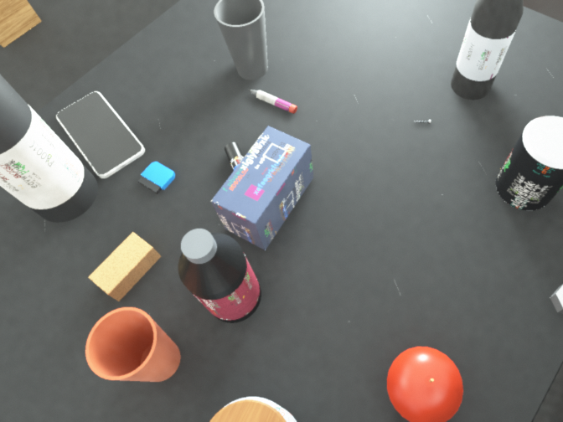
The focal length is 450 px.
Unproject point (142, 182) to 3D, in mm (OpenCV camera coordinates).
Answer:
(-194, -41, 647)

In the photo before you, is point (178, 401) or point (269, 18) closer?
point (178, 401)

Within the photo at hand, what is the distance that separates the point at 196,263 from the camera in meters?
0.421

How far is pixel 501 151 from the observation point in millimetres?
614

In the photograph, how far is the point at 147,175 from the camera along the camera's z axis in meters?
0.650

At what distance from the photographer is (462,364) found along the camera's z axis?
0.494m

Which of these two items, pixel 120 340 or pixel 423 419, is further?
pixel 120 340

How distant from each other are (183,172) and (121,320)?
25.0 centimetres

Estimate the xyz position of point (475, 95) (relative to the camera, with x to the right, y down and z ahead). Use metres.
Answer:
(0.290, -0.173, 0.653)

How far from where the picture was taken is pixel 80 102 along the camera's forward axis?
730 millimetres

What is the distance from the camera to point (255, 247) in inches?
23.24

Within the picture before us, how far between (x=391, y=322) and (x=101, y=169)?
1.493ft

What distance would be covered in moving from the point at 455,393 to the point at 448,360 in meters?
0.032

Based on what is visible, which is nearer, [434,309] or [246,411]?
[246,411]

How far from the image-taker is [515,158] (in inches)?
20.43

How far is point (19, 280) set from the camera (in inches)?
23.90

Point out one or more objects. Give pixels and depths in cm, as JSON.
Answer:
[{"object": "phone", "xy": [100, 134], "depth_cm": 69.6}, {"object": "plug", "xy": [157, 177], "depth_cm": 64.7}, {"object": "marker", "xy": [274, 100], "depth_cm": 68.6}, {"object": "can", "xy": [542, 162], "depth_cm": 48.1}]

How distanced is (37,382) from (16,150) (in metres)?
0.267
